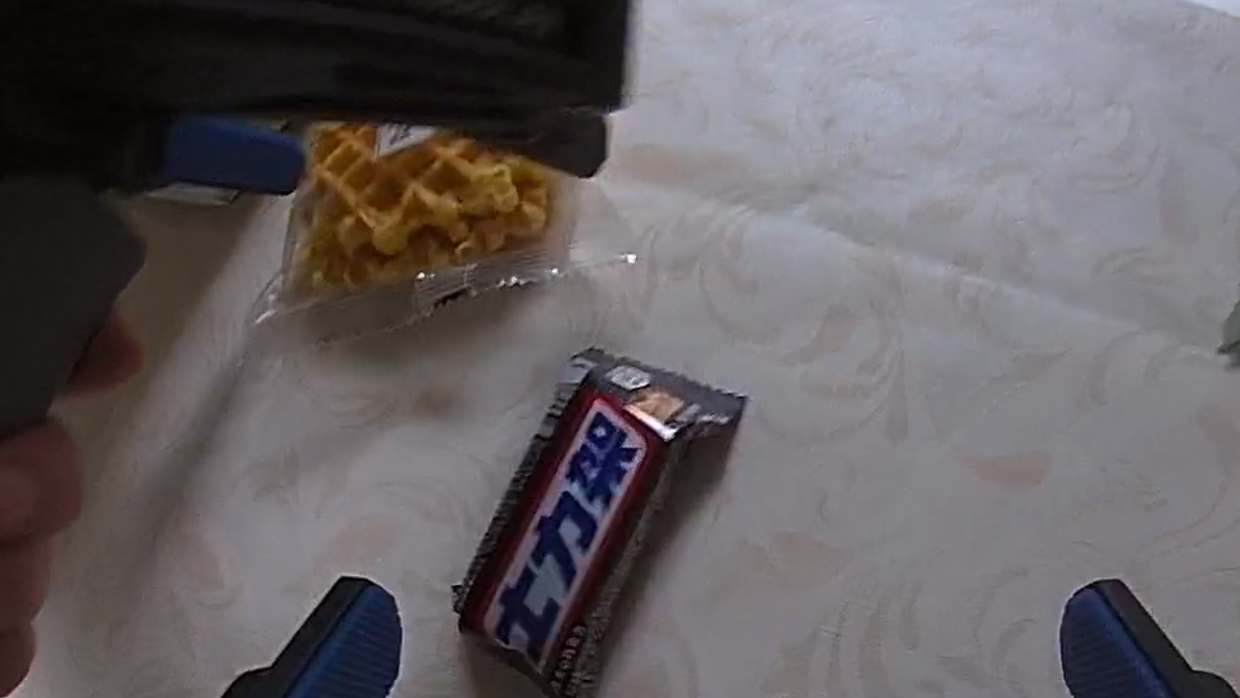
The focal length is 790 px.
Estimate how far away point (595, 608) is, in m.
0.144
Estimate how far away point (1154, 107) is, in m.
0.190
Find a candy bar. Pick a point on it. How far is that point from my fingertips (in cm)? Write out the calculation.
Where the fingertips would meet: at (729, 582), depth ≈ 12.9 cm
Candy bar: at (589, 530), depth ≈ 14.7 cm
Forward = object depth - fingertip depth = 14.7 - 12.9 = 1.8 cm
Right of the fingertips ≈ -2.7 cm
Down from the fingertips ≈ -0.5 cm
Total distance = sqrt(forward^2 + right^2 + down^2) = sqrt(1.8^2 + (-2.7)^2 + (-0.5)^2) = 3.3 cm
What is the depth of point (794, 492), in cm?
16.3
